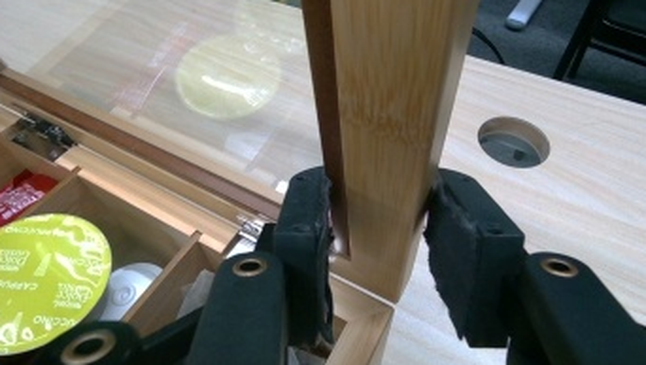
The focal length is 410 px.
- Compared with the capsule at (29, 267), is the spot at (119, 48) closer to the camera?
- Nope
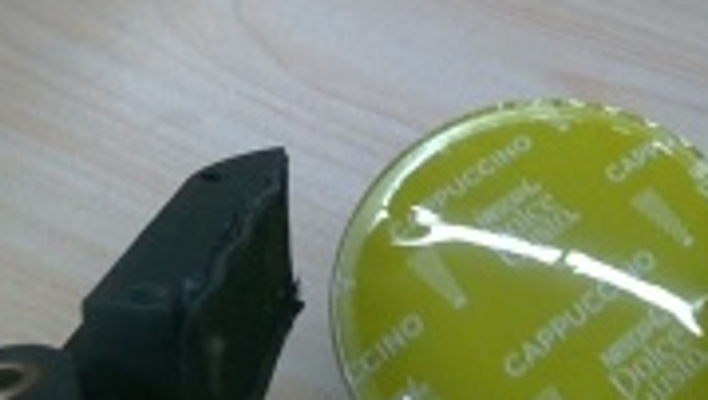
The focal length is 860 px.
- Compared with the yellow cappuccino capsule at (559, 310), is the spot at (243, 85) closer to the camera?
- Nope
